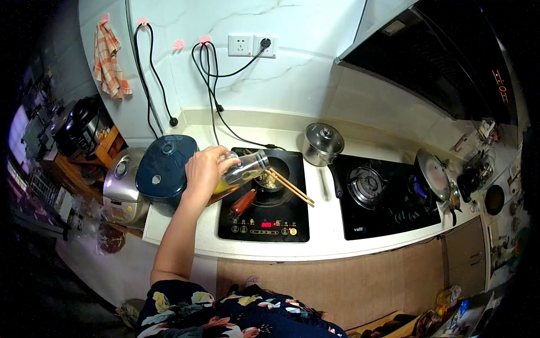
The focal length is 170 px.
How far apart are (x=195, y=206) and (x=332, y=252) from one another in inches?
18.37

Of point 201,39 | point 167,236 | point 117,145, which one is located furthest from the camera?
point 117,145

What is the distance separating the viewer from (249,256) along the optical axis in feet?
1.595

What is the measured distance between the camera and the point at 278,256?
0.495 m

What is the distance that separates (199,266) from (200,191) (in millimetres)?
1030

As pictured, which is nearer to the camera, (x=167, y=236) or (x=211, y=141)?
(x=167, y=236)

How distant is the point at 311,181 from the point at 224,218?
13.75 inches

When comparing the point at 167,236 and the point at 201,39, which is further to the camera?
the point at 201,39

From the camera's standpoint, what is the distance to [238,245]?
49.5 cm

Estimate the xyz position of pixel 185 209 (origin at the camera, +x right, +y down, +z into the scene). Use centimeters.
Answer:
(-16.4, 7.6, 30.1)

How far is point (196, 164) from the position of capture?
320mm

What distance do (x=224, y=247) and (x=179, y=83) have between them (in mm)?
651

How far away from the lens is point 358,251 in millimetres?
530

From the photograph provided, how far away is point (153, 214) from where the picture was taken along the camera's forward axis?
1.664 ft

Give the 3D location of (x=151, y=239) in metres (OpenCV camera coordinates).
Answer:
(-0.415, 0.240, 0.461)

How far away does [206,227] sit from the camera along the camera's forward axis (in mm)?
527

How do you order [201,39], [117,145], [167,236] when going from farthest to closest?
1. [117,145]
2. [201,39]
3. [167,236]

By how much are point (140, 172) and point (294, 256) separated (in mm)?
535

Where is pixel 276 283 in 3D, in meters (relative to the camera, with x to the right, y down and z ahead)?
(0.043, 0.803, 1.046)

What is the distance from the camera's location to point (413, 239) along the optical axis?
55.1cm

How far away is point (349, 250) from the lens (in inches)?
20.54

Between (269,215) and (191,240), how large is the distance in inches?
10.74
